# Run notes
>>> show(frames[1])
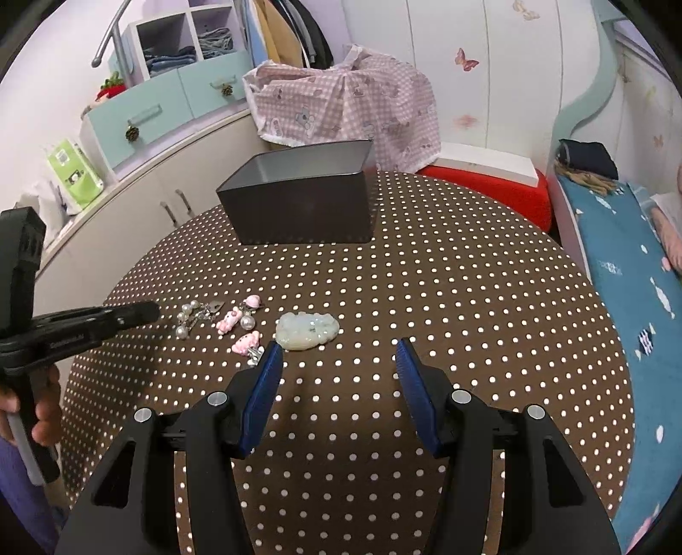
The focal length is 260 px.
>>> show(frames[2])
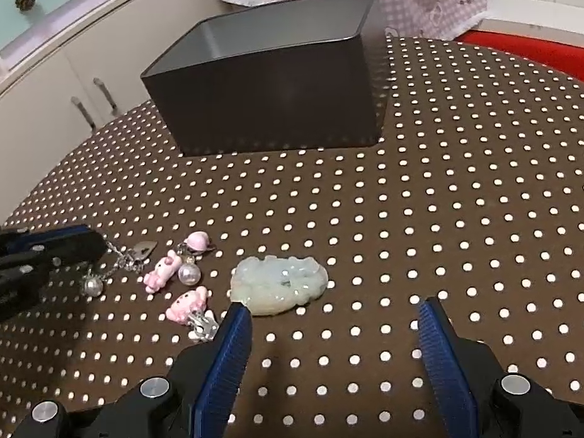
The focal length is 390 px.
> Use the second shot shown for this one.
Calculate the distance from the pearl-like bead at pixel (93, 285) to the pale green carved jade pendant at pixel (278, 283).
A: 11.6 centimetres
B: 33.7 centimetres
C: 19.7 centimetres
A
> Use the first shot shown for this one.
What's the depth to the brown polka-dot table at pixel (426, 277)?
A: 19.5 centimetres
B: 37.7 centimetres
A
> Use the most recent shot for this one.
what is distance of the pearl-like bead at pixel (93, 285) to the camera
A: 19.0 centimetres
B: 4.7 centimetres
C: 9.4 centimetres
A
